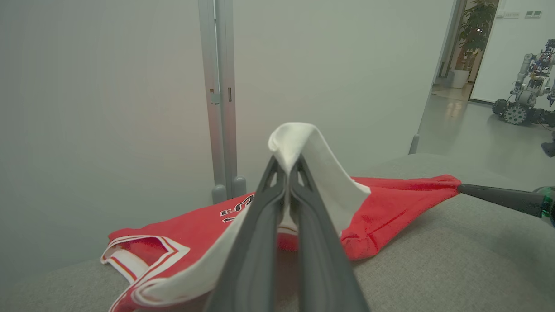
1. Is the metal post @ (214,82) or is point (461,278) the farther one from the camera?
the metal post @ (214,82)
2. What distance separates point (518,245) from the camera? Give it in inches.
about 11.0 inches
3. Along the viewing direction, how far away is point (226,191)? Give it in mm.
about 636 millimeters
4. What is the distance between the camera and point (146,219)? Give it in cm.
about 55.0 centimeters
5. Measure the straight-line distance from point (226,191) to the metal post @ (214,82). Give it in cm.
about 30.0 centimeters
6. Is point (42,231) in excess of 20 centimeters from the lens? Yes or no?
yes
